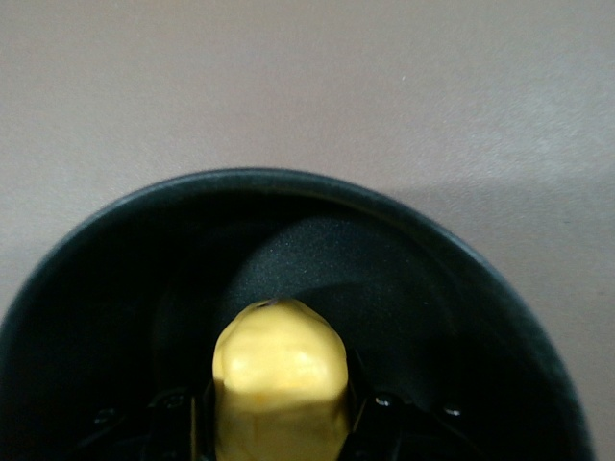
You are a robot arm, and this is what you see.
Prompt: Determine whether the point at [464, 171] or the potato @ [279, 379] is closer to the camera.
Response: The potato @ [279, 379].

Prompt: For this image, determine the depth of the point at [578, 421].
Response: 138 mm.

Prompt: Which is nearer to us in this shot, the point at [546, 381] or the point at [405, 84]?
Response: The point at [546, 381].

